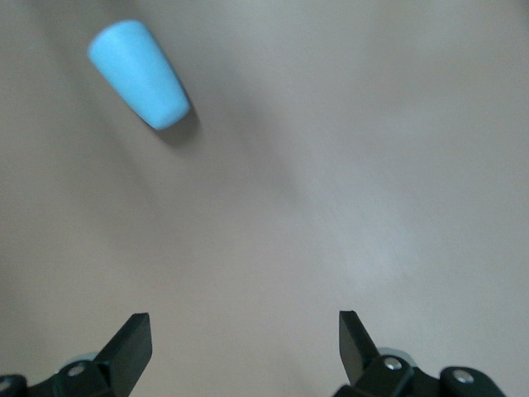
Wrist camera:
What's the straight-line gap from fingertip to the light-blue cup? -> 32.7 centimeters
